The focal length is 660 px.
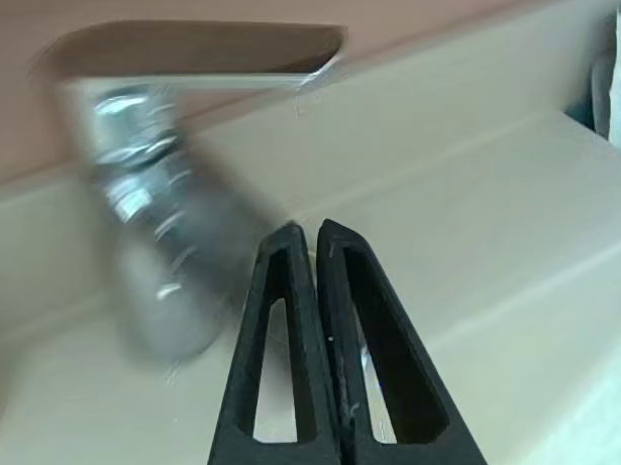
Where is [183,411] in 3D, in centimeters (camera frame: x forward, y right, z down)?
(29.7, -6.0, 8.2)

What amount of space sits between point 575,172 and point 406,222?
11.0 centimetres

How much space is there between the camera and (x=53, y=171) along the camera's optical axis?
0.988ft

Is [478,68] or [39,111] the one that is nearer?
[39,111]

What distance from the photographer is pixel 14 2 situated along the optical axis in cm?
25.7

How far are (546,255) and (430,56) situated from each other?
0.13 m

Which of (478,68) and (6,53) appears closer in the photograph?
(6,53)

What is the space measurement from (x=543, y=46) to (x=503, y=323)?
0.18 meters

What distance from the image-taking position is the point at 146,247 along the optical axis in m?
0.26

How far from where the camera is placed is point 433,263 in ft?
1.19

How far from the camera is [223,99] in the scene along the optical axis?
33.4 cm

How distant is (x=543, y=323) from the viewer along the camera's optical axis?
35.3 cm

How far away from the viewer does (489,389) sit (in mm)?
348

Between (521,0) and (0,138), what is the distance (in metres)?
0.30

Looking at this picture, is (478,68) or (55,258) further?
(478,68)

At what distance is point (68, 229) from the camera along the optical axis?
1.006 feet

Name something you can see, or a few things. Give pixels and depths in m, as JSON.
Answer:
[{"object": "chrome tap", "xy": [156, 206], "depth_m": 0.252}]

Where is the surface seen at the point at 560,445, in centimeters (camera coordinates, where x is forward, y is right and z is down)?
(37.7, 13.8, 12.0)
